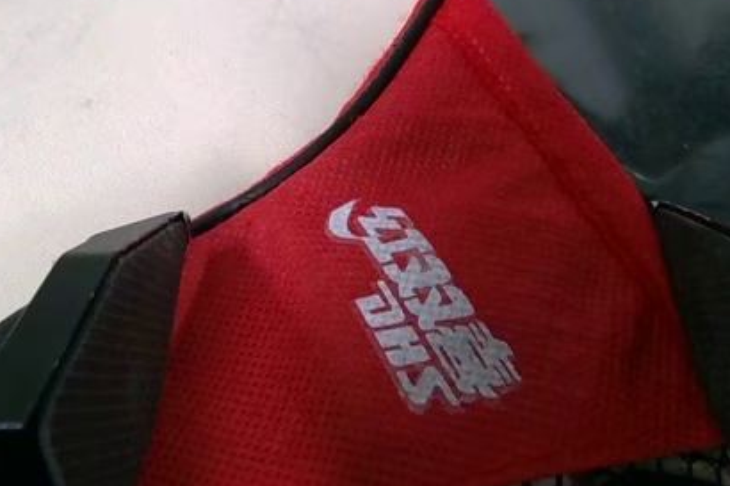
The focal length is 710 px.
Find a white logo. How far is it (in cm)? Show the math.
Pixel: (419, 310)
Edge pixels: (335, 209), (478, 400)
Span in the image = √((478 − 335)² + (400 − 209)²) = 239 px
Physical span ≈ 3.3 cm
Depth = focal length × physical span ÷ span in the image = 710 × 3.3 ÷ 239 = 9.8 cm
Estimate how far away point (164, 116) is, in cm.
14.6
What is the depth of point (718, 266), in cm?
8.4
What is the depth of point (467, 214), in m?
0.10
